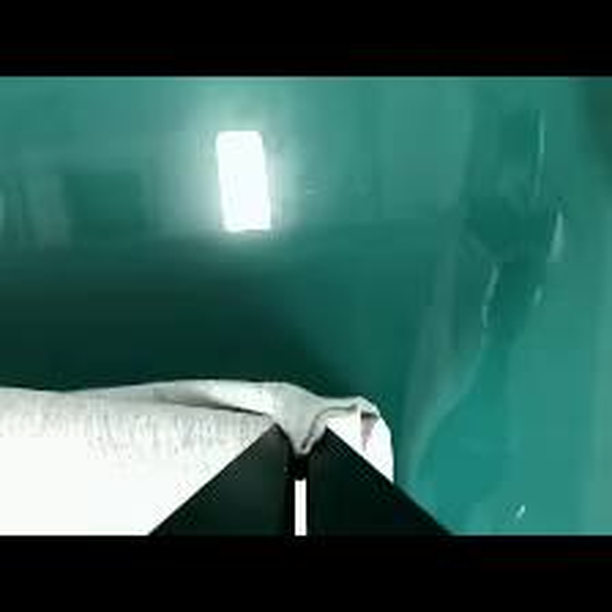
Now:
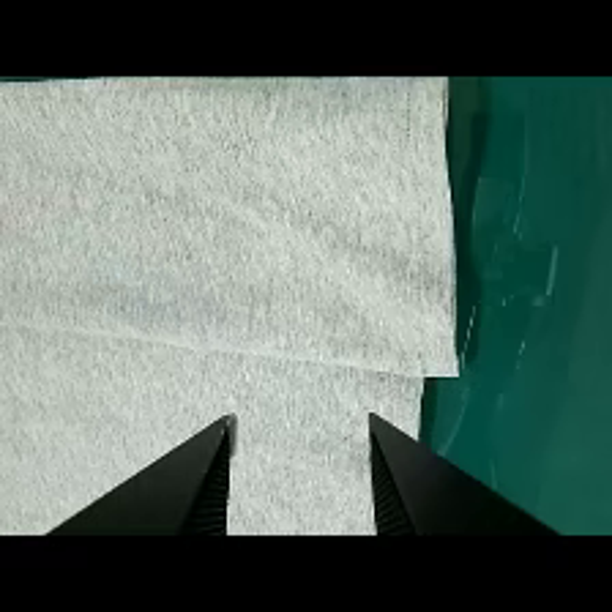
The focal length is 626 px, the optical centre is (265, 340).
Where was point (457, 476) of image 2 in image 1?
on the gripper
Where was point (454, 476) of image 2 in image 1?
on the gripper
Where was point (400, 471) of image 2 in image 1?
on the gripper
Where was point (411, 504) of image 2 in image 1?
on the gripper
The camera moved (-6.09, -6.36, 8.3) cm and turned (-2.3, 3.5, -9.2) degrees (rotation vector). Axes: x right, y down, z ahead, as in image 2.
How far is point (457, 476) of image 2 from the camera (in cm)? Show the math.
In image 1: it moves with the camera, so can't triangulate
Estimated depth ≈ 13.0 cm
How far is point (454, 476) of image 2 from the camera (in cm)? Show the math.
In image 1: it moves with the camera, so can't triangulate
Estimated depth ≈ 13.0 cm
